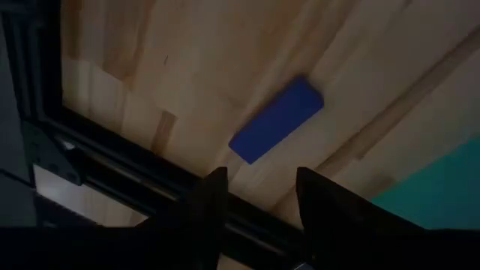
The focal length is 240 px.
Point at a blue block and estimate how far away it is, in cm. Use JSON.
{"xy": [295, 104], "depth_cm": 15.6}
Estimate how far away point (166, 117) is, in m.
0.20
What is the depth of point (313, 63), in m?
0.15
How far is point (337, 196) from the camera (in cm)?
7.5
